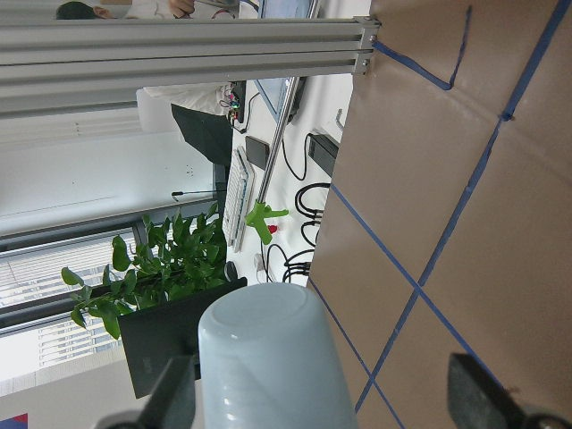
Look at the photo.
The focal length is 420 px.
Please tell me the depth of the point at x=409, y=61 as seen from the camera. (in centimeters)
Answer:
48.2 centimeters
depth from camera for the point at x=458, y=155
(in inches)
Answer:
17.7 inches
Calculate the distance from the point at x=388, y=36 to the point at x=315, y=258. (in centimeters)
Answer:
44.2 centimeters
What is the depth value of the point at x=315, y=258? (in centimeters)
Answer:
81.7 centimeters
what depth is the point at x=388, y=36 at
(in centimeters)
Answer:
50.4 centimeters
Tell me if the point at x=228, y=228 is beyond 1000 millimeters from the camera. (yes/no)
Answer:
yes
